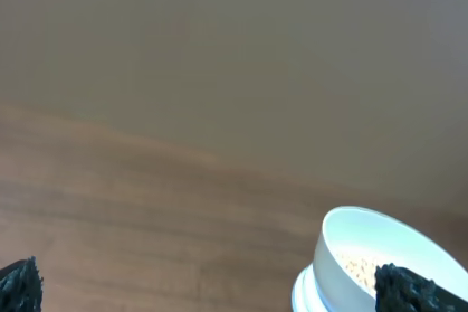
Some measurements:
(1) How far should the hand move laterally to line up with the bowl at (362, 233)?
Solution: 171mm right
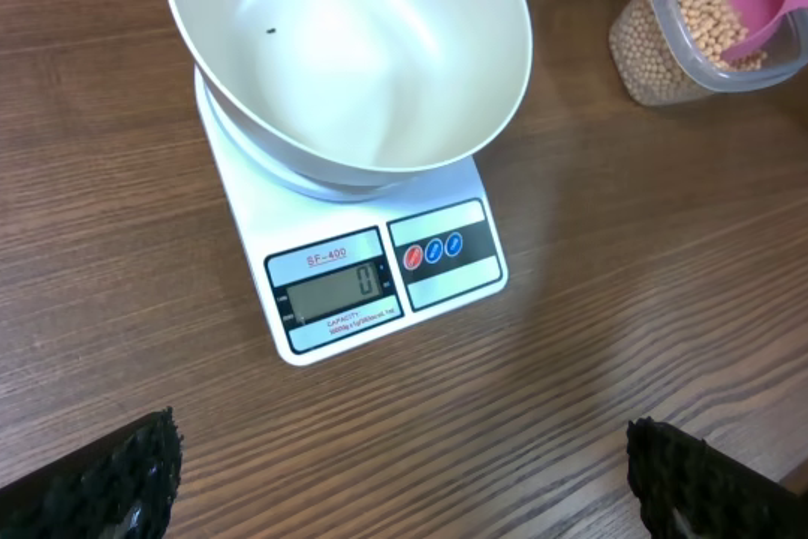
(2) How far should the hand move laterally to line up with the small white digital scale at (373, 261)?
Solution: 24mm left
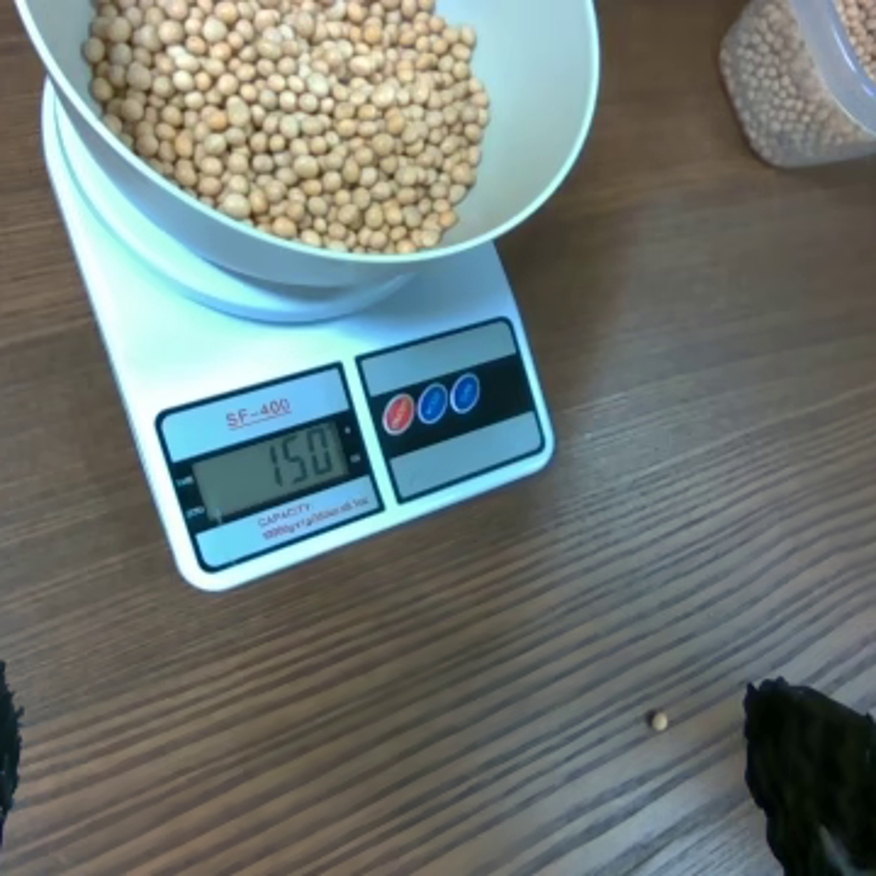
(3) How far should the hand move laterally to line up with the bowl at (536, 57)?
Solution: 45mm right
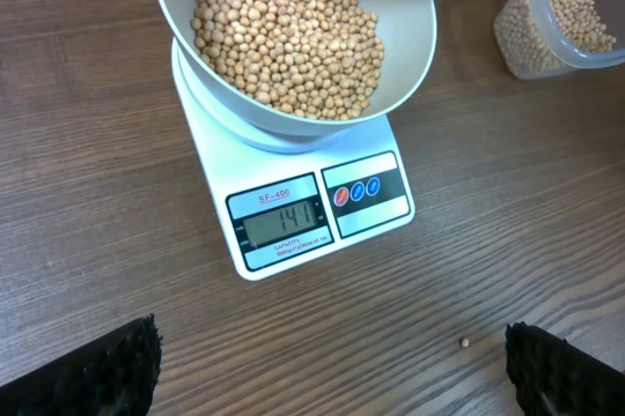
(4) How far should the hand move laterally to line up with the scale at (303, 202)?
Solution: 28mm left
